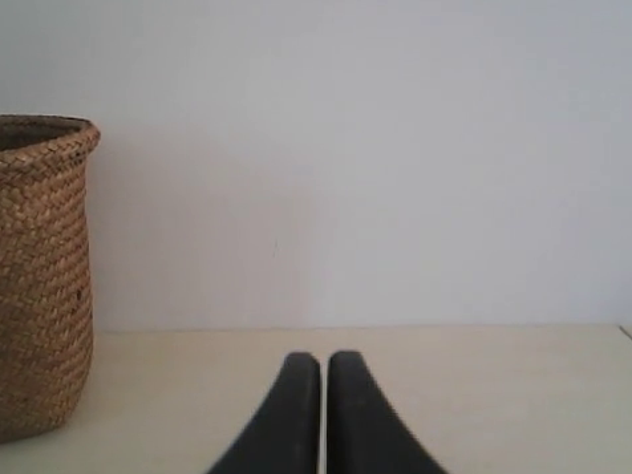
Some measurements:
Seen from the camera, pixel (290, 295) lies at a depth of 27.3 in.
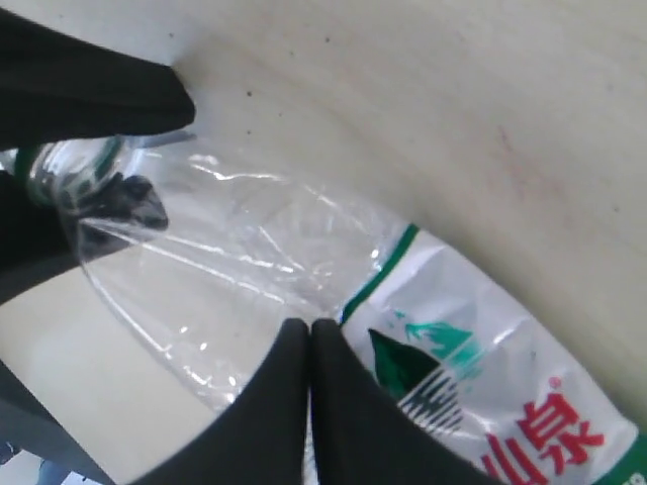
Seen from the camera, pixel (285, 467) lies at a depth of 2.4 in.
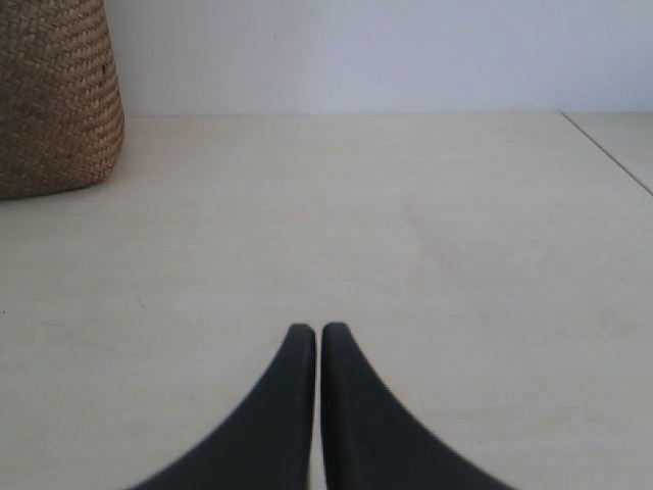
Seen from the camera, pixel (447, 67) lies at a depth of 24.4 in.
